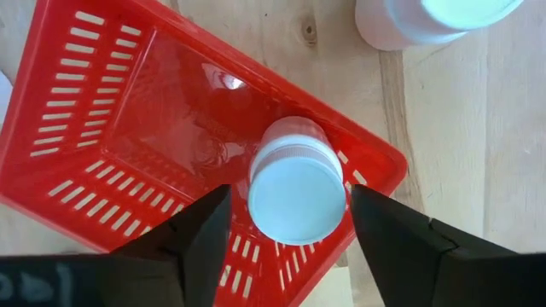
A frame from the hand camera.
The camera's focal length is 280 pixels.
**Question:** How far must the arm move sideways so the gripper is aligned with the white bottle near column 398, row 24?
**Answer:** Right 3.7 centimeters

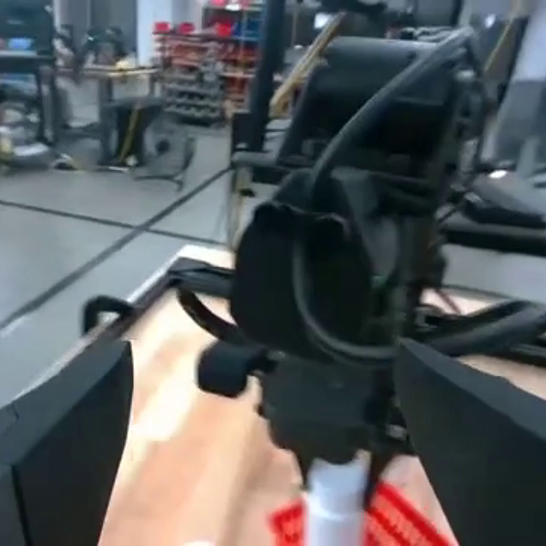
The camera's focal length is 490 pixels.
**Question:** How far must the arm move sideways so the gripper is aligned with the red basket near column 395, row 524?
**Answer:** Right 12.7 centimeters

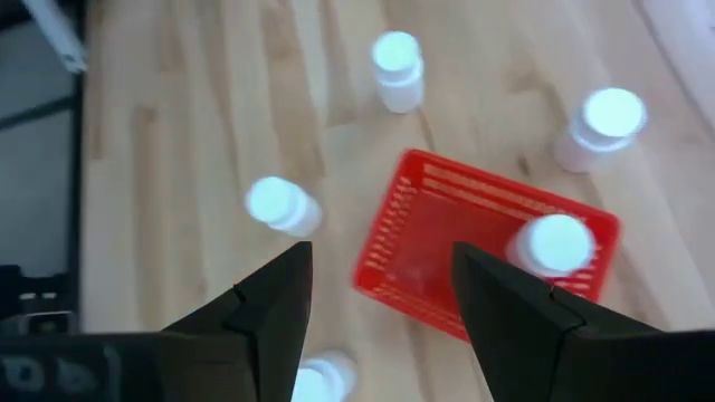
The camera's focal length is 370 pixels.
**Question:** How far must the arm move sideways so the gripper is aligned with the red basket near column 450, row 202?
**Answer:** Right 7.0 centimeters

